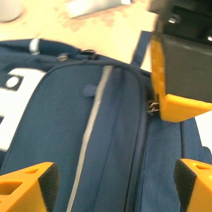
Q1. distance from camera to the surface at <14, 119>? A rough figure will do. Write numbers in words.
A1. Twenty-two centimetres

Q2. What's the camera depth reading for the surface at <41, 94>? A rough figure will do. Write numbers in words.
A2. Twenty-one centimetres

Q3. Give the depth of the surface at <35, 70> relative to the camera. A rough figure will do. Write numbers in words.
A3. Twenty-five centimetres

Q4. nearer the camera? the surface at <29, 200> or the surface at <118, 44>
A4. The surface at <29, 200>

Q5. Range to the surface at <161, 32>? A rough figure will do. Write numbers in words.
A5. Nine centimetres

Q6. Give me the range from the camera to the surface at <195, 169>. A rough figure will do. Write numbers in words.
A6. Seven centimetres

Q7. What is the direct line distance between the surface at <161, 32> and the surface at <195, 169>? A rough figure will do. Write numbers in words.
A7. Seven centimetres

